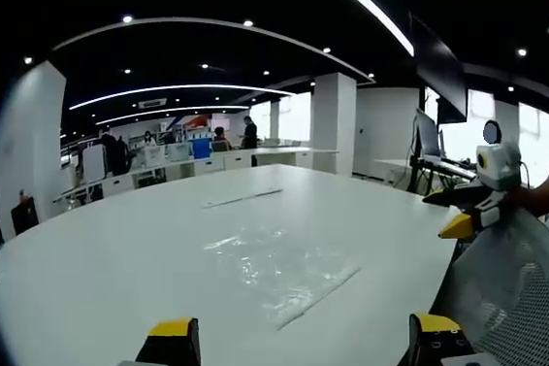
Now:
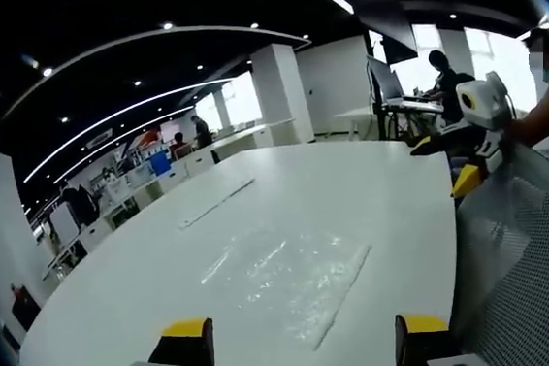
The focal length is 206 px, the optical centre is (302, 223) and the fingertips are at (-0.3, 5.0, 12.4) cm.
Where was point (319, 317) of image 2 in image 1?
[292, 306]
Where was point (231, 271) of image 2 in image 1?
[232, 251]
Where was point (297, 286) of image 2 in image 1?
[284, 279]
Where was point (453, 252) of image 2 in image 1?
[435, 290]
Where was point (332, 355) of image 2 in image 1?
[293, 338]
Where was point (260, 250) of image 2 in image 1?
[264, 244]
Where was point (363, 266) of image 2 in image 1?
[347, 280]
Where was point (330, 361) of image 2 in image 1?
[287, 343]
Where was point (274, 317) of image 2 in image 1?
[253, 296]
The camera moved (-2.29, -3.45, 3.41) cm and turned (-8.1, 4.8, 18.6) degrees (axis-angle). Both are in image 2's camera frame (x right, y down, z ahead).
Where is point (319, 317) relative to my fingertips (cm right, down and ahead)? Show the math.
In image 1: (292, 306)
Lens distortion: small
Without the rotation = (292, 306) rotated by (8.1, -4.8, -18.6) degrees = (297, 276)
Parallax in y = 276 − 317 = -41 px
Pixels from centre = 276 − 223 = 53 px
Depth = (focal length × move down − pixels from centre × move ahead) / parallax = (206 × (-3.45) − 53 × 3.41) / (-41) = (-710.7 − 180.73) / (-41) = -891.43 / (-41) = 21.7 cm
Right of the camera ≈ 1.9 cm
Down from the camera ≈ 10.7 cm
From the fingertips = (right, down, depth) − fingertips = (1.9, 10.7, 21.7) − (-0.3, 5.0, 12.4) = (2.2, 5.7, 9.3) cm
Would closing now pinch that exact spot? no
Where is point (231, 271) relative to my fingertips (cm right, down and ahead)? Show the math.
In image 1: (232, 251)
Lens distortion: small
Without the rotation = (232, 251) rotated by (8.1, -4.8, -18.6) degrees = (222, 246)
Parallax in y = 246 − 271 = -25 px
Pixels from centre = 246 − 223 = 23 px
Depth = (focal length × move down − pixels from centre × move ahead) / parallax = (206 × (-3.45) − 23 × 3.41) / (-25) = (-710.7 − 78.43) / (-25) = -789.13 / (-25) = 31.6 cm
Right of the camera ≈ -11.7 cm
Down from the camera ≈ 7.8 cm
From the fingertips = (right, down, depth) − fingertips = (-11.7, 7.8, 31.6) − (-0.3, 5.0, 12.4) = (-11.4, 2.8, 19.2) cm
Would closing now pinch that exact spot? no
